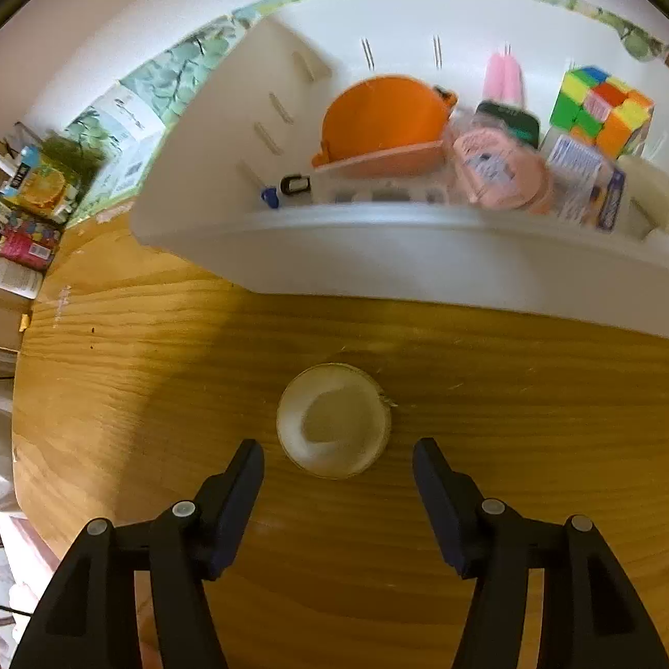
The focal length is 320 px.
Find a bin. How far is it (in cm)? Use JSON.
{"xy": [387, 246], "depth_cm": 9.2}
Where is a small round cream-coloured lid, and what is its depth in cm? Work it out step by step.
Pixel: (333, 419)
Endpoints: (333, 362), (333, 479)
Size in the image = 479 − 362 = 117 px
Actual size ≈ 5.2 cm
Depth = focal length × actual size ÷ size in the image = 320 × 5.2 ÷ 117 = 14.2 cm
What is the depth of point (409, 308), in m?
0.155
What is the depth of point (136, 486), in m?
0.189
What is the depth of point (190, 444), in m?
0.180
